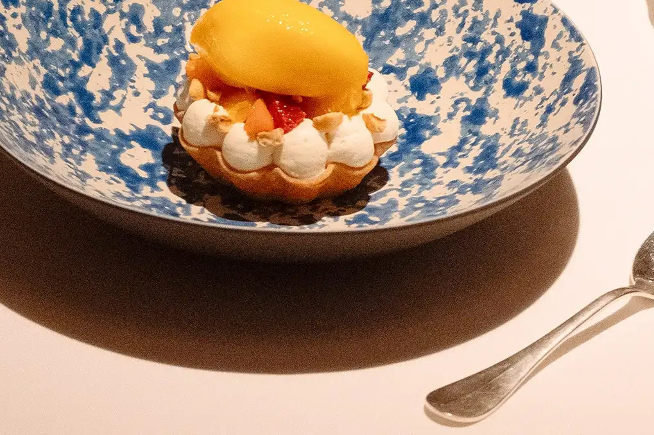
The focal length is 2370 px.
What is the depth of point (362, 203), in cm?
82.9
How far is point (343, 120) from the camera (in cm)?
81.0
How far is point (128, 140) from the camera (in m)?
0.858
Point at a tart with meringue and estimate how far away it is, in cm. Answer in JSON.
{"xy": [282, 100], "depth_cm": 81.9}
